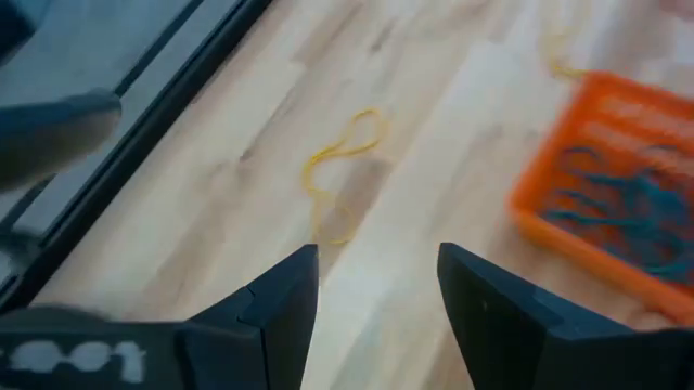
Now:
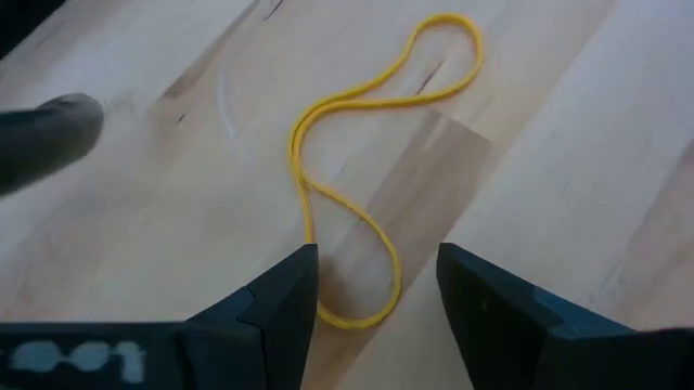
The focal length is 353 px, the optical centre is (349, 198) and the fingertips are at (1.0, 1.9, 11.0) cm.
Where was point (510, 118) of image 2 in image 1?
[398, 152]
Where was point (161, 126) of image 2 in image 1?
[240, 177]
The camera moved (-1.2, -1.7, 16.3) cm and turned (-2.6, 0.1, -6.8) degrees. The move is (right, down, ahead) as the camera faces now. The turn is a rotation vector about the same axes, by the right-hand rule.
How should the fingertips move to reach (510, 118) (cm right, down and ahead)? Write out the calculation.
Same point in image 1: (398, 152)
Lens distortion: small
Without the rotation = (398, 152) rotated by (2.6, -0.1, 6.8) degrees = (404, 142)
Shift in x = 404 - 510 = -106 px
Pixels from centre = 404 - 349 = 55 px
Depth = (focal length * move right - pixels from centre * move ahead) / shift = (353 * (-1.2) - 55 * 16.3) / (-106) = (-423.6 - 896.5) / (-106) = -1320.1 / (-106) = 12.5 cm
Right of the camera = (x - centre x) * depth / focal length = (510 - 349) * 12.5 / 353 = 5.7 cm
Down from the camera = (y - centre y) * depth / focal length = (118 - 198) * 12.5 / 353 = -2.8 cm
From the fingertips = (right, down, depth) - fingertips = (5.7, -2.8, 12.5) - (1.0, 1.9, 11.0) = (4.7, -4.7, 1.5) cm
Between the fingers? no
